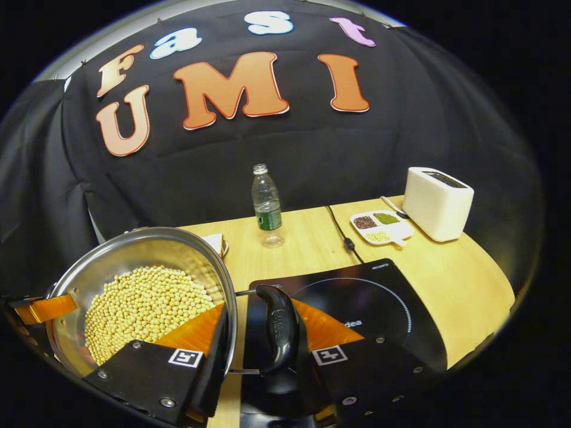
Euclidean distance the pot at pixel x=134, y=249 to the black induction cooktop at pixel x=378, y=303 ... 14.2 in
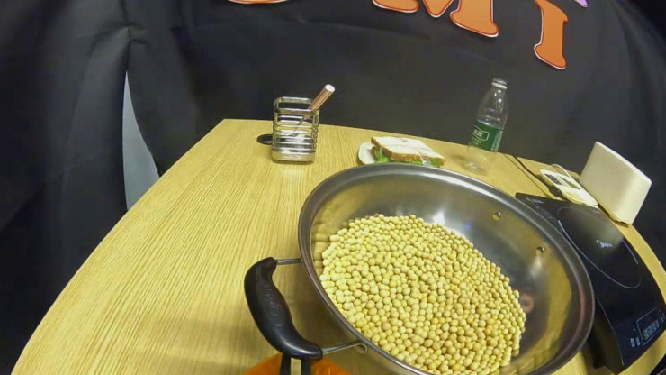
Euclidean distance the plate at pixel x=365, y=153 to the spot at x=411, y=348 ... 15.6 in
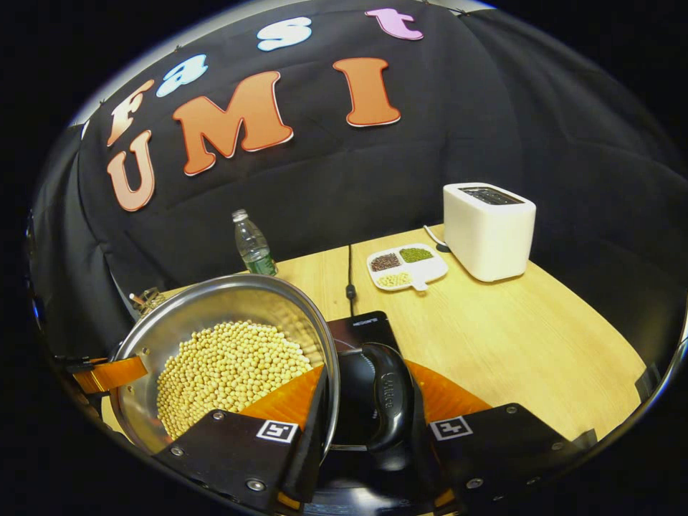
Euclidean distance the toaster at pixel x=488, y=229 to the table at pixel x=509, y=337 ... 7.5 in
